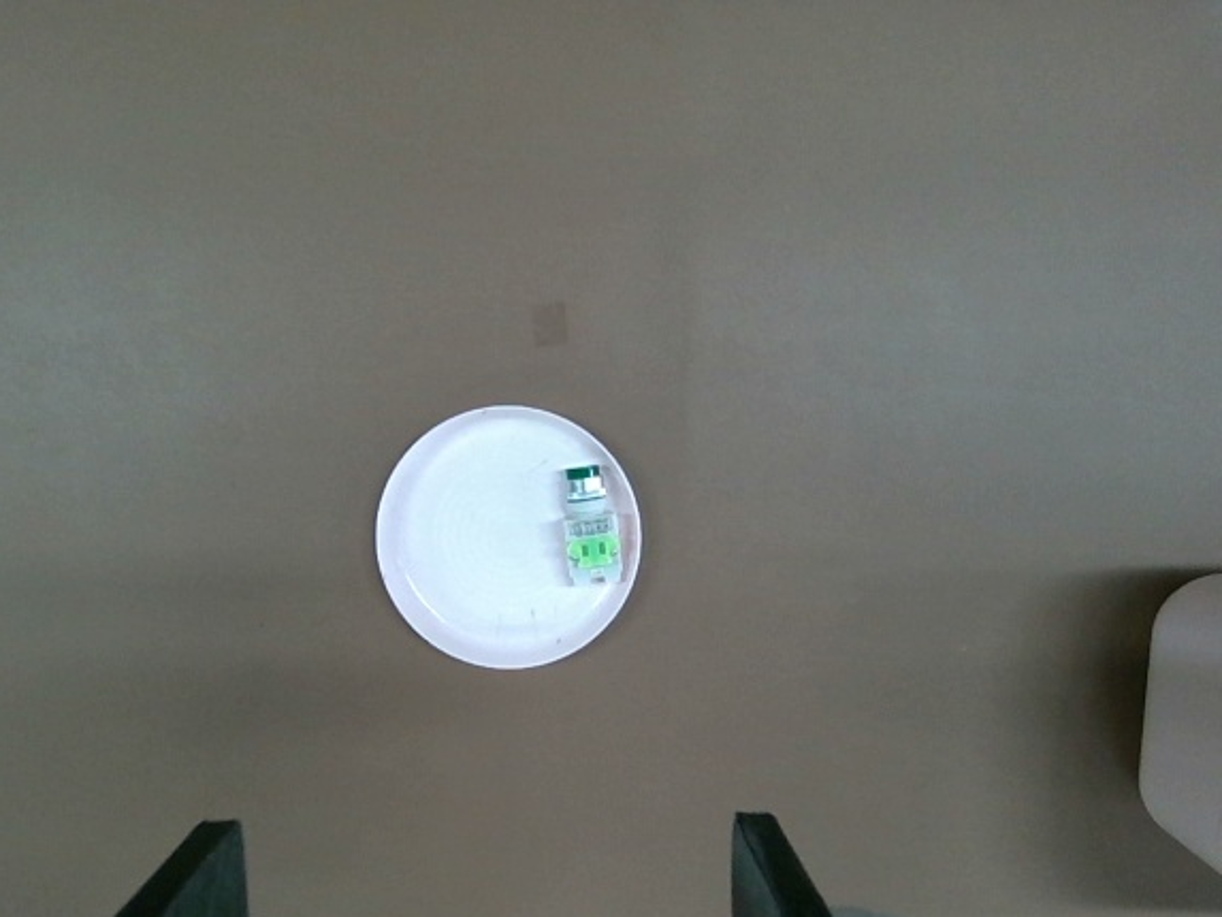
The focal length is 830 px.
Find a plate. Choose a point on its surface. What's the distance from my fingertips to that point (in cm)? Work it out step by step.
Where the fingertips would meet: at (494, 833), depth ≈ 16.4 cm
Plate: at (476, 495), depth ≈ 58.7 cm
Ahead = object depth - fingertip depth = 58.7 - 16.4 = 42.3 cm
Right of the fingertips ≈ -3.9 cm
Down from the fingertips ≈ -8.0 cm
Straight-line distance = sqrt(ahead^2 + right^2 + down^2) = sqrt(42.3^2 + (-3.9)^2 + (-8.0)^2) = 43.2 cm
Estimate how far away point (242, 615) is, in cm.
60.0
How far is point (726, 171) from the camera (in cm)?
56.3
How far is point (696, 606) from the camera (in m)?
0.596
